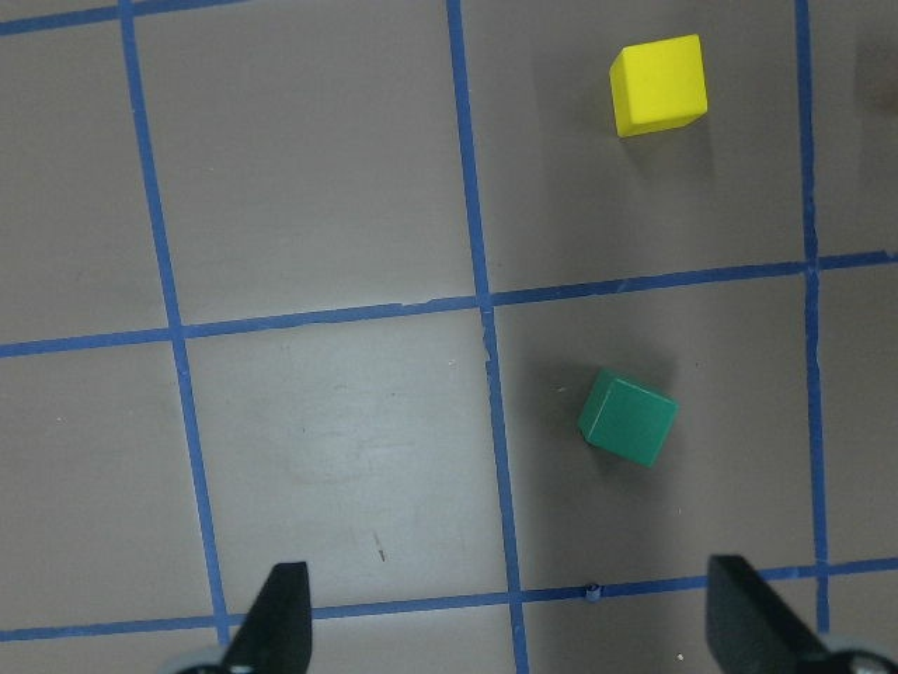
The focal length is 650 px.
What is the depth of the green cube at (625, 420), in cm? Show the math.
Actual size ≈ 5.1 cm
Edge pixels: (611, 453), (641, 385)
Apparent size = sqrt((641 - 611)^2 + (453 - 385)^2) = 74 px
Distance from the camera = focal length * actual size / apparent size = 650 * 5.1 / 74 = 44.8 cm
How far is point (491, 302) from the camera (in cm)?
49.2
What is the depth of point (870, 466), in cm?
49.8
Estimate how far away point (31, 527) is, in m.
0.530
